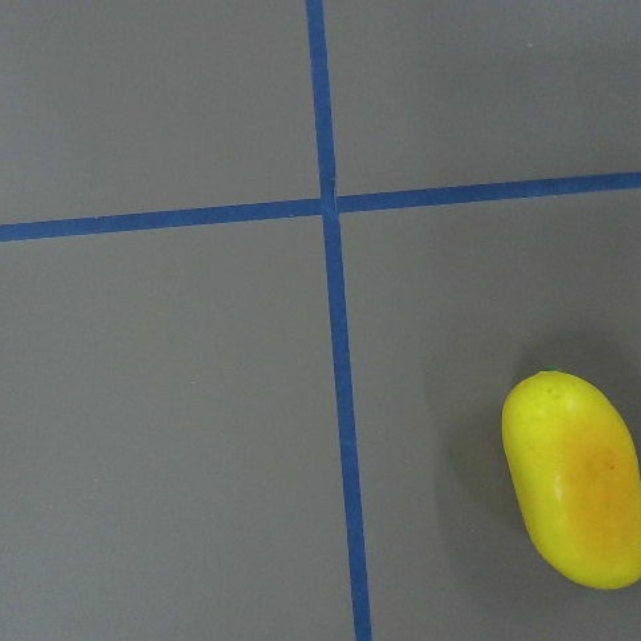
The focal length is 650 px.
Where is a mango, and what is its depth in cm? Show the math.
Location: (577, 478)
Endpoints: (548, 370), (607, 589)
Size in pixels = sqrt((607 - 548)^2 + (589 - 370)^2) = 227 px
Actual size ≈ 11.5 cm
Distance from the camera = focal length * actual size / size in pixels = 650 * 11.5 / 227 = 32.9 cm
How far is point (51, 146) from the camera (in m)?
0.385
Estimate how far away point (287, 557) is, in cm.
38.1
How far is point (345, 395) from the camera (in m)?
0.380
